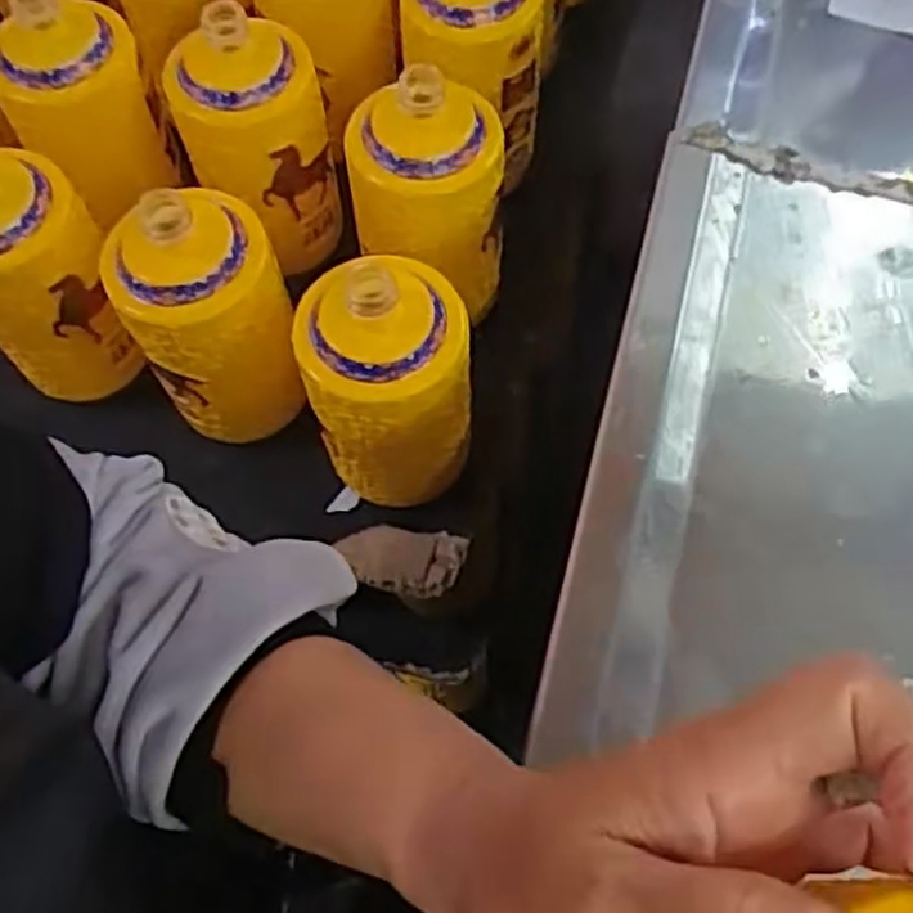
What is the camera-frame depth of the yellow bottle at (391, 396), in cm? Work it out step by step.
Opposite edges: (383, 254), (385, 507)
Physical span across the line of sight ≈ 13.9 cm
Apparent span = √((385 - 383)² + (507 - 254)²) = 253 px
Focal length ≈ 950 px
Depth = focal length × physical span / apparent span = 950 × 13.9 / 253 = 52.2 cm
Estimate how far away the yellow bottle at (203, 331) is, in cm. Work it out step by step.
Opposite edges: (151, 191), (274, 434)
Physical span across the line of sight ≈ 15.5 cm
Apparent span = √((274 - 151)² + (434 - 191)²) = 272 px
Depth = focal length × physical span / apparent span = 950 × 15.5 / 272 = 54.1 cm
